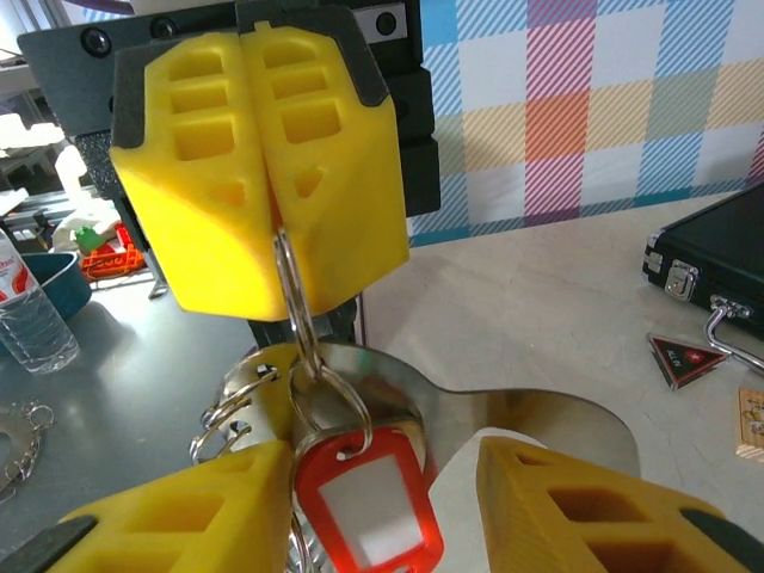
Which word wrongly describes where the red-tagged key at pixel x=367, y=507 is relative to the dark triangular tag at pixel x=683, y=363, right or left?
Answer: right
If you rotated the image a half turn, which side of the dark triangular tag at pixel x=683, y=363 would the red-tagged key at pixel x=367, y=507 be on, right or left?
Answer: right
